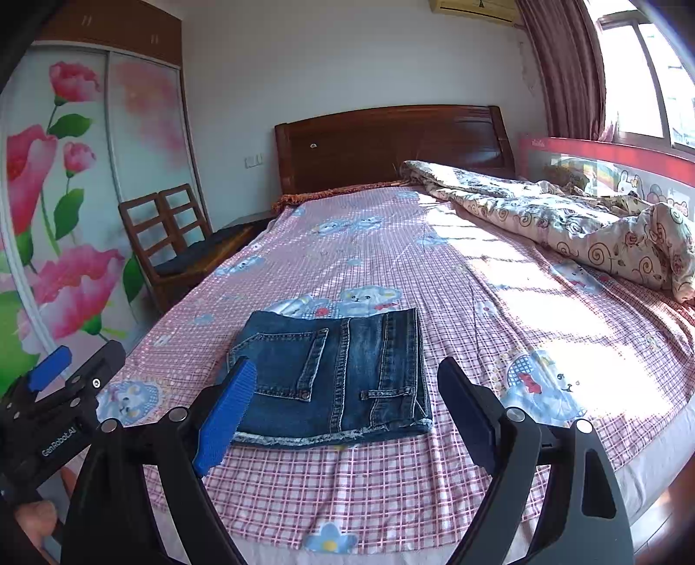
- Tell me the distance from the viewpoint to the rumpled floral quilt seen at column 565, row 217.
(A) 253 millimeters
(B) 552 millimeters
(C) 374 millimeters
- B
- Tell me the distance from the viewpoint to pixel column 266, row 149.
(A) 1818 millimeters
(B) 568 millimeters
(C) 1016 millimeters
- A
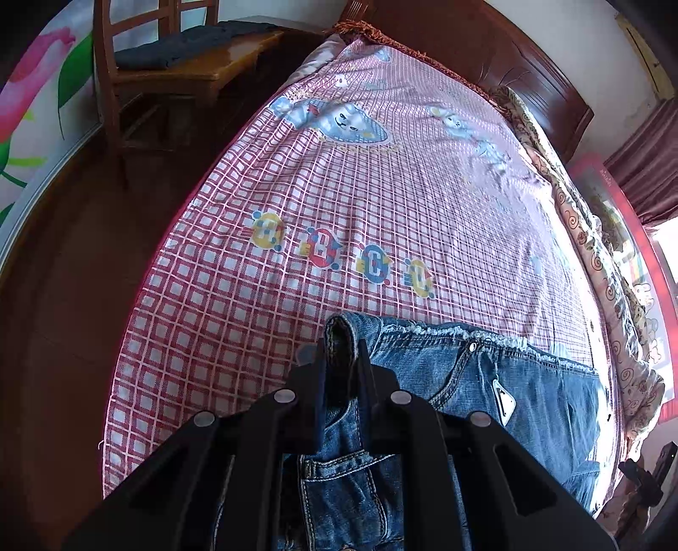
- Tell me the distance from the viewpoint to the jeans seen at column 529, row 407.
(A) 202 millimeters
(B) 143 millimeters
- A
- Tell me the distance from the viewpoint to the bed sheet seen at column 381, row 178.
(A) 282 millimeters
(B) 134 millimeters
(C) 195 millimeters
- A
